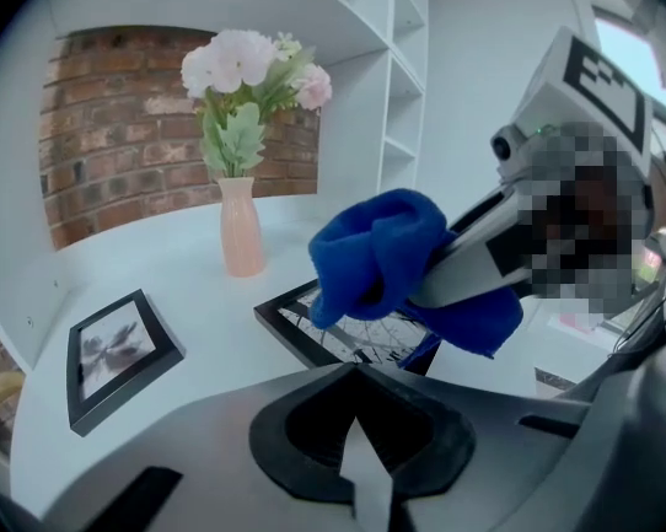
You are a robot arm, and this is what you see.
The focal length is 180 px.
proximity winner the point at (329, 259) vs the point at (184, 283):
The point at (329, 259)
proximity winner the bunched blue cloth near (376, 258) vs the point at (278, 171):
The bunched blue cloth near (376, 258)
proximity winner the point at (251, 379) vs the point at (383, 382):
The point at (383, 382)
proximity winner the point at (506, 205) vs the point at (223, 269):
The point at (506, 205)
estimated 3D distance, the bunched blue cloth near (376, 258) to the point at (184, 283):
27.6cm
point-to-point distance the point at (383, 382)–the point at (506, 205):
10.1cm
